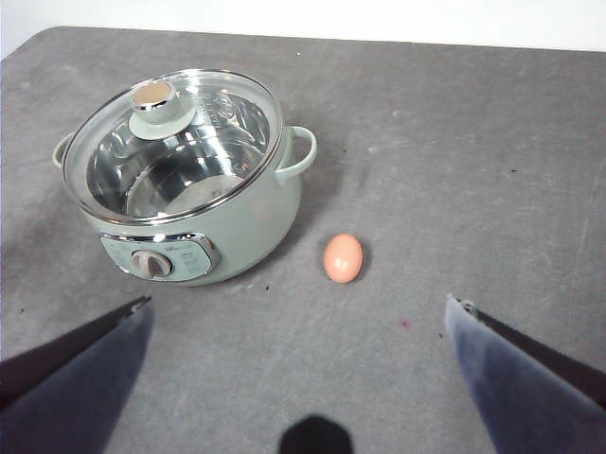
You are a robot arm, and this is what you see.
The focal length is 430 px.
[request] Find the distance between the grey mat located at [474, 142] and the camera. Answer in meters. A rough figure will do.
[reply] Somewhere near 0.58 meters.
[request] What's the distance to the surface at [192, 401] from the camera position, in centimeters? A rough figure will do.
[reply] Depth: 42 centimeters.
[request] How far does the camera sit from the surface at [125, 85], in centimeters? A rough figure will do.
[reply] The camera is 77 centimeters from the surface at [125, 85].
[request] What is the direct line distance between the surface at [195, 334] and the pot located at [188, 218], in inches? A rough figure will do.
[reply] About 6 inches.
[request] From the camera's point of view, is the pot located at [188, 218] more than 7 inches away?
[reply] Yes.
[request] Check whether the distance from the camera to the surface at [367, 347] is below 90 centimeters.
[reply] Yes.
